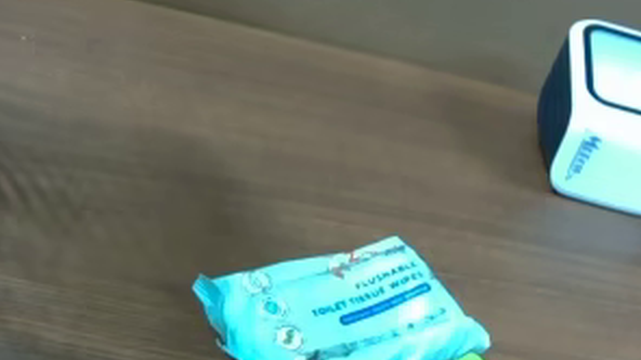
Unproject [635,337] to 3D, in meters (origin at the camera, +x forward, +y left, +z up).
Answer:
(0.390, -0.176, -0.088)

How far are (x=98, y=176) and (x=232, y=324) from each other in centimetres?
14.5

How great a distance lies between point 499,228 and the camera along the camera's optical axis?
44.5 cm

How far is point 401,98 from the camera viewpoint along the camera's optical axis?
0.56 meters

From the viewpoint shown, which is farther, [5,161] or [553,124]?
[553,124]

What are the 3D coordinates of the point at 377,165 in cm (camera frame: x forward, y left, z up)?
(47.1, -3.7, 0.8)

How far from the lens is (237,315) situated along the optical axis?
291 mm

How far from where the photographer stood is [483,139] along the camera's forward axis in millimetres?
540

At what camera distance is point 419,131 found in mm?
525

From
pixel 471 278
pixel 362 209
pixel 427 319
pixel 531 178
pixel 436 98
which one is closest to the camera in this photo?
pixel 427 319

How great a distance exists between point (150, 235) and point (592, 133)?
0.29m

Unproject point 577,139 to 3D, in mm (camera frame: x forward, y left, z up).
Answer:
(478, -170, 26)

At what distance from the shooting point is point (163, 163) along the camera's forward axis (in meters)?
0.41

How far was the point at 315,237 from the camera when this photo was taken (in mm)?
392

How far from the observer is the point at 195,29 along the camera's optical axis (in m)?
0.57

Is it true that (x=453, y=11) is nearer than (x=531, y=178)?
No

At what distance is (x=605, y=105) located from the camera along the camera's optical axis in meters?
0.48

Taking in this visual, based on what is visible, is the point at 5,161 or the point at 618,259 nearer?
the point at 5,161

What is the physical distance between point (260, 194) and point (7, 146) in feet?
0.47

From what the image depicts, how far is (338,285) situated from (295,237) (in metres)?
0.08

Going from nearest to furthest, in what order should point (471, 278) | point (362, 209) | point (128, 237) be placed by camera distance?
point (128, 237) < point (471, 278) < point (362, 209)

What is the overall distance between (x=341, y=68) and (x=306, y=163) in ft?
0.50

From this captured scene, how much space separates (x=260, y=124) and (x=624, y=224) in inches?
10.17
